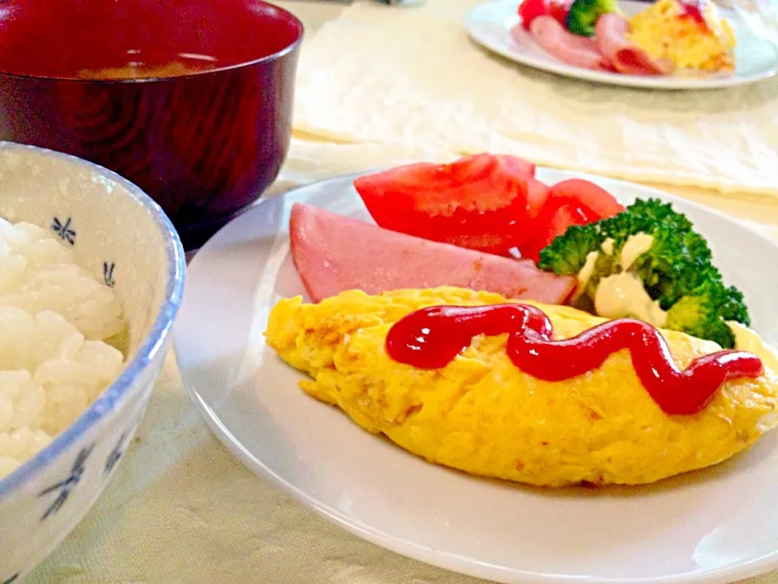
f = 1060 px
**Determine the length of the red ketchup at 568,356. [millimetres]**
It's about 90 mm long.

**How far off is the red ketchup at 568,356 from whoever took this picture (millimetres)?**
The red ketchup at 568,356 sits about 257 mm away.

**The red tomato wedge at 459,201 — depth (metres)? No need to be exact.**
Approximately 0.35 m.

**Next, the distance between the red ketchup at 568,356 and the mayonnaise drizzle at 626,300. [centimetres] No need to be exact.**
Somewhere around 6 cm.

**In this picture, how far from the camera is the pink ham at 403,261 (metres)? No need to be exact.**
0.32 m or so.

